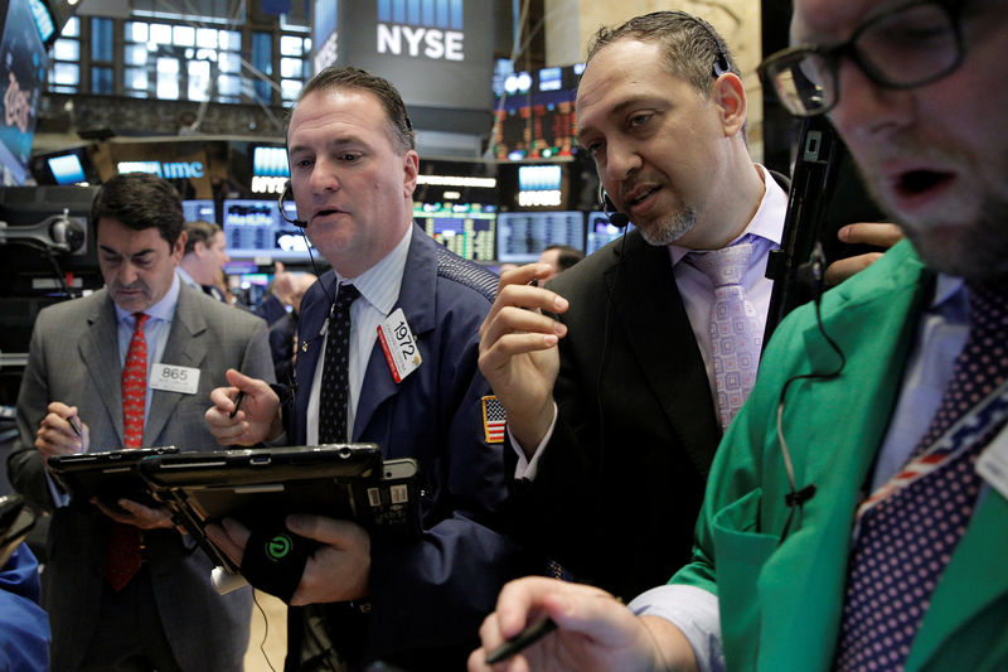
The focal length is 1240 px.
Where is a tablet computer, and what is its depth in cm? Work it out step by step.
Position in the image: (286, 489)
Edge pixels: (150, 487), (417, 489)
Apparent size = √((417 − 150)² + (489 − 487)²) = 267 px
Actual size ≈ 27.6 cm
Distance from the camera = focal length × actual size / apparent size = 1240 × 27.6 / 267 = 128.2 cm
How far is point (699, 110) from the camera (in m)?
1.509
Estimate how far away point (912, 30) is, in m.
0.925
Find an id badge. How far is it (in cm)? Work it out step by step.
Position in the image: (398, 346)
Edge pixels: (392, 313), (405, 377)
Apparent size = √((405 − 392)² + (377 − 313)²) = 65 px
Actual size ≈ 8.1 cm
Distance from the camera = focal length × actual size / apparent size = 1240 × 8.1 / 65 = 154.5 cm
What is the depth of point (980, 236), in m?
0.943
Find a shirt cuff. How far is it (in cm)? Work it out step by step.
Position in the image: (533, 463)
Edge pixels: (517, 478), (556, 402)
Apparent size = √((556 − 517)² + (478 − 402)²) = 85 px
Actual size ≈ 9.4 cm
Distance from the camera = focal length × actual size / apparent size = 1240 × 9.4 / 85 = 137.1 cm
